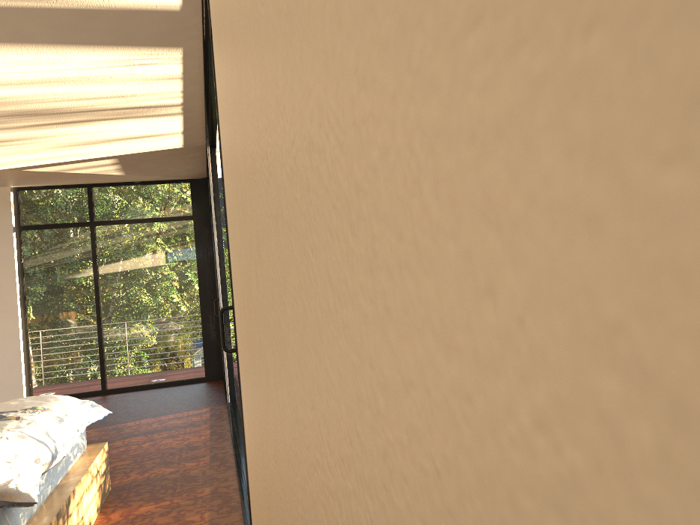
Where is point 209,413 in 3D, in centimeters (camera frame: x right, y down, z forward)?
(-125, 134, 605)

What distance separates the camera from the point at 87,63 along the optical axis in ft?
12.3

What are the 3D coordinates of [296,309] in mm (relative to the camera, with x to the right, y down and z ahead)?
(-31, 27, 391)

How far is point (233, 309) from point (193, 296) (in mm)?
6016

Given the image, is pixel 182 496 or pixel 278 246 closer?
pixel 278 246

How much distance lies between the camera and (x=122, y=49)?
3.66 m

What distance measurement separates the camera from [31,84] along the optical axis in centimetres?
389

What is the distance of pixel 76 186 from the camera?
8.03m

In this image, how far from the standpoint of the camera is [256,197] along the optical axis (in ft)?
2.01

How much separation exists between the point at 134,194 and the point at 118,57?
4.59 metres

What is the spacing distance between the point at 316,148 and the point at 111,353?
8304 mm

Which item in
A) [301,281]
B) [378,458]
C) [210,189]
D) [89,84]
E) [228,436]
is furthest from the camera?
[210,189]

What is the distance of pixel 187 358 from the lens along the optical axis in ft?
26.9

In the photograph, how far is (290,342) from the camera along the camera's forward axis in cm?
44

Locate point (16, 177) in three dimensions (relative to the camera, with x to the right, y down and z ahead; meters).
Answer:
(-3.19, -0.82, 6.59)

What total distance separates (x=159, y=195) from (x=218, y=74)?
7.23 m

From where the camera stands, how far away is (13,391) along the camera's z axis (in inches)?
303

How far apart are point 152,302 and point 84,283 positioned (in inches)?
31.0

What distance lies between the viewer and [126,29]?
3419 millimetres

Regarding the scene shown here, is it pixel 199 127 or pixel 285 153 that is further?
pixel 199 127

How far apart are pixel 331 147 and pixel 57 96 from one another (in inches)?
175

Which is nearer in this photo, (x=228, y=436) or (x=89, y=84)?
(x=89, y=84)

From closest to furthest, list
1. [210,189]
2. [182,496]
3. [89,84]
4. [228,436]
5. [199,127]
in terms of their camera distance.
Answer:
[182,496] → [89,84] → [228,436] → [199,127] → [210,189]
